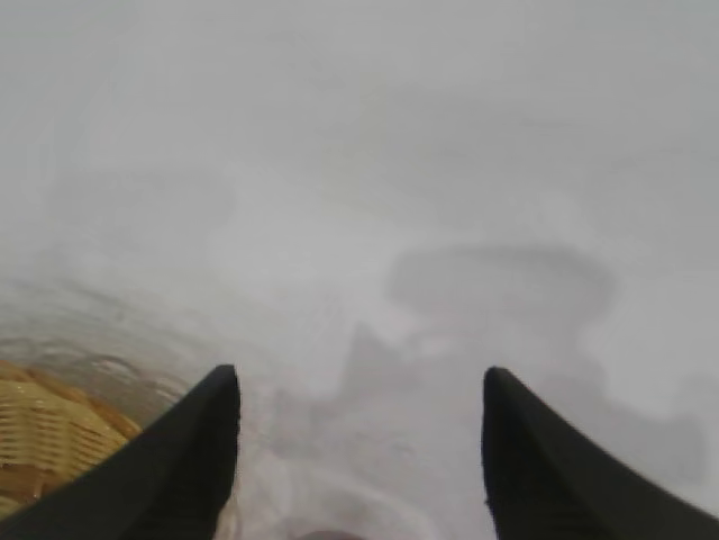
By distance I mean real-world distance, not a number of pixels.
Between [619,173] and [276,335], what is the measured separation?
0.503 feet

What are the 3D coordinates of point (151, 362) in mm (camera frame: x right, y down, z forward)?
(-94, 47, 258)

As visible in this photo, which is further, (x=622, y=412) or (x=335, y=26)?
(x=335, y=26)

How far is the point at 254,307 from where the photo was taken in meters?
0.251

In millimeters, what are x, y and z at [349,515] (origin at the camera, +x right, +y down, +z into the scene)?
(-5, 101, 228)

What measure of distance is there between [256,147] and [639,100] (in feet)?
0.530

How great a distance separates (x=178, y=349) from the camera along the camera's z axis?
0.841 ft

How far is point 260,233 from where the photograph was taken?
0.841 ft

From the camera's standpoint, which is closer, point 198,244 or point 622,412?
point 622,412

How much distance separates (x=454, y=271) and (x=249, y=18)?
6.13 inches

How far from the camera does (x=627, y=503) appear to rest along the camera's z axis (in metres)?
0.074

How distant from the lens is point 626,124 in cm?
22.8

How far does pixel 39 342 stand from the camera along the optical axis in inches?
10.74

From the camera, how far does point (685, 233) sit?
0.217 m

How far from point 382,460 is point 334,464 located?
20 millimetres

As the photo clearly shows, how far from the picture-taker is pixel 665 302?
0.705 ft

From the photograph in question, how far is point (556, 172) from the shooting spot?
231 millimetres

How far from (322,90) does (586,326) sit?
0.494 feet

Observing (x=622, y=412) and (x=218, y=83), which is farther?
(x=218, y=83)

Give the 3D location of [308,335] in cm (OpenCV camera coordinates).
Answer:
(-2.3, 3.3, 24.4)

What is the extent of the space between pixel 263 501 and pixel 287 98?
0.175 meters
